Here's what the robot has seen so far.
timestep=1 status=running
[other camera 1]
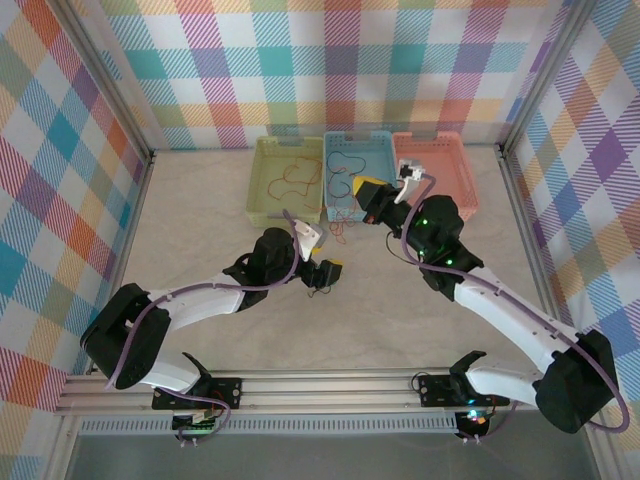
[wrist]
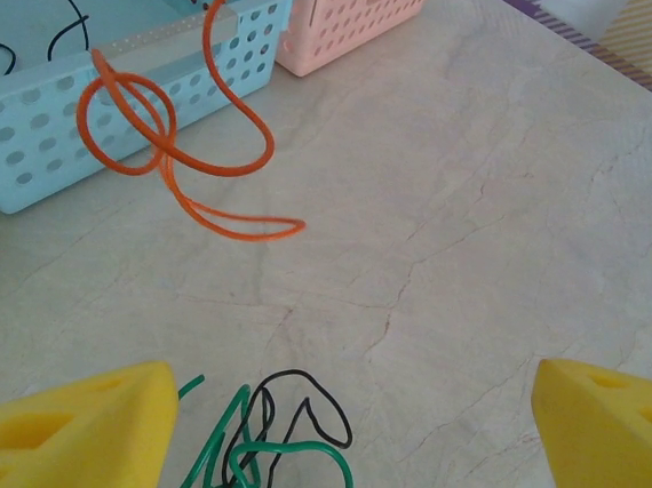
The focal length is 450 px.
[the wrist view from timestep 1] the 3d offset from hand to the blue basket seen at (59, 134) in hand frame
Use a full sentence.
Using the gripper's own axes, the move from the fingertips to the blue basket seen at (59, 134) is 5.5 in to the left, 0.5 in up and 5.5 in forward.
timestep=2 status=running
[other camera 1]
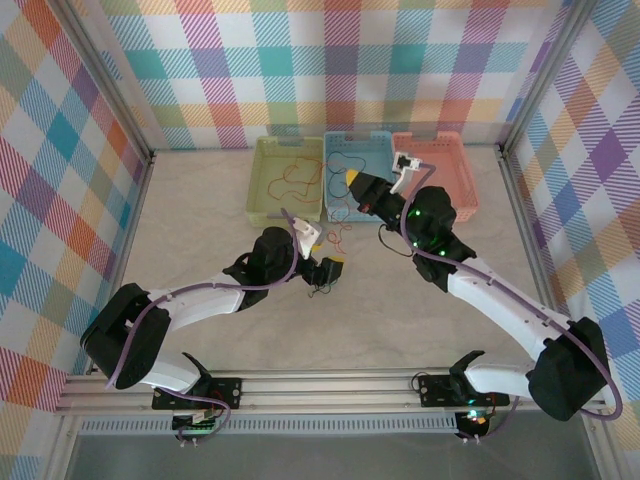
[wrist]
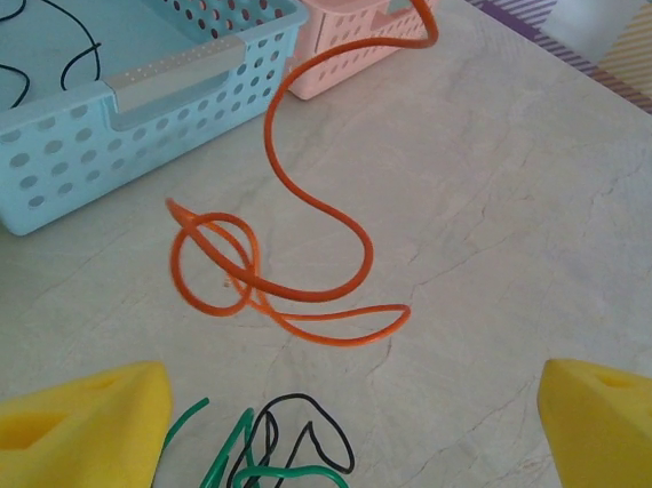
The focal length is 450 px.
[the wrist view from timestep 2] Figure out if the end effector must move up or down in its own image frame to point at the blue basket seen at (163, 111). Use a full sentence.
For the fingers to point right at the blue basket seen at (163, 111), the wrist-cam view says move up.
